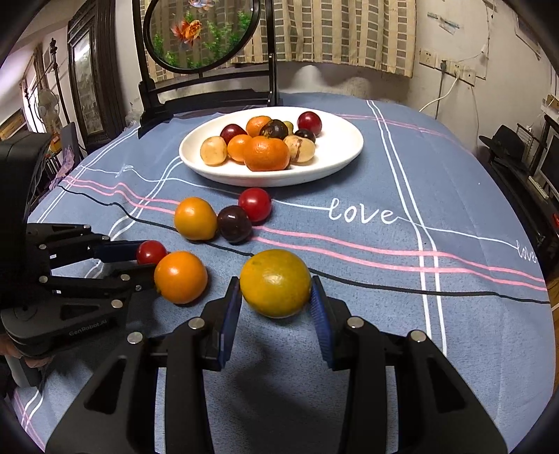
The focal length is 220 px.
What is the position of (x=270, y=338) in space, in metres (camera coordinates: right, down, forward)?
(-0.004, 0.071, 0.125)

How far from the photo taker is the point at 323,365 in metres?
0.109

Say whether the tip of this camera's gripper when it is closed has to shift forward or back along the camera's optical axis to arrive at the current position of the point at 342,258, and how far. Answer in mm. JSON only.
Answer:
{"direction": "forward", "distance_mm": 33}

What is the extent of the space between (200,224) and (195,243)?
0.024 m

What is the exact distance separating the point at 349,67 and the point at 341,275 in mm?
1037

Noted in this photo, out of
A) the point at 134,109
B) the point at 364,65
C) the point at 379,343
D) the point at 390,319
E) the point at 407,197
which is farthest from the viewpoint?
the point at 134,109

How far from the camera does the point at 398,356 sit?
60 millimetres

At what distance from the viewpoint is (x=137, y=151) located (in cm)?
35.8

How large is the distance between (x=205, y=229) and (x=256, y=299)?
3.73 inches

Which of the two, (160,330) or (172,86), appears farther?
(172,86)

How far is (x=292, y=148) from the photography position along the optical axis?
0.235 m

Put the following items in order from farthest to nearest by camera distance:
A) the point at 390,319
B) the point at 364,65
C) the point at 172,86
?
the point at 364,65, the point at 172,86, the point at 390,319

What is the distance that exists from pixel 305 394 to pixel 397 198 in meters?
0.204

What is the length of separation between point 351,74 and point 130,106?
4.937ft

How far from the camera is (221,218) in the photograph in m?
0.175

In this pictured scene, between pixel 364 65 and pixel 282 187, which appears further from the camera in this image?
pixel 364 65

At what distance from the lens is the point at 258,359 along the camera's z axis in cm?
11.5

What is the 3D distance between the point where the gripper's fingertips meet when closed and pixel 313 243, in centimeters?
5.8

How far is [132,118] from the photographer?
115.7 centimetres

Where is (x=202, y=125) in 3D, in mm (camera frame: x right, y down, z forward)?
(-125, -173, 317)

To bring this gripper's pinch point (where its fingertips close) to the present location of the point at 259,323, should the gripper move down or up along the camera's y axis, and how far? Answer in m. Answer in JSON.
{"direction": "down", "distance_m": 0.027}

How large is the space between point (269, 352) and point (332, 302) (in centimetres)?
6.0

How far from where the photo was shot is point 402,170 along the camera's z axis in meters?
0.238

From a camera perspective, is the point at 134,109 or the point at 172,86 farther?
the point at 134,109

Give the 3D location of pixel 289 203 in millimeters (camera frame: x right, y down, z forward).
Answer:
(12, -24, 213)

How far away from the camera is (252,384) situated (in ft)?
0.339

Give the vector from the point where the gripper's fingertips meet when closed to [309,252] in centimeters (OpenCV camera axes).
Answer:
(2.5, -1.7, 3.9)
